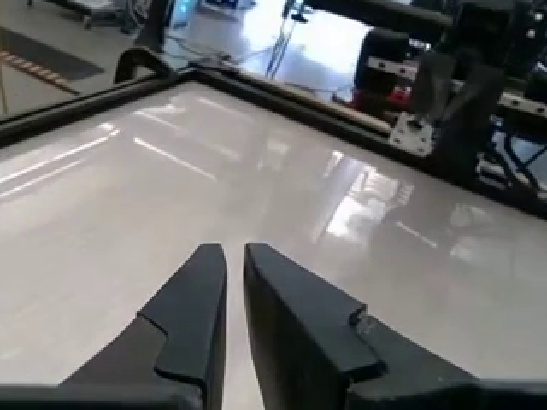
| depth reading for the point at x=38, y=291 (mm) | 314 |
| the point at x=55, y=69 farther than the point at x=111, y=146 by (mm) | 2524 |
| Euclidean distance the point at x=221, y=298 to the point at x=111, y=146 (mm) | 459 |
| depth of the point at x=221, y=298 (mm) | 82 |
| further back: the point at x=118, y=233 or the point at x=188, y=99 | point at x=188, y=99 |
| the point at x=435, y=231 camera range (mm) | 577 |
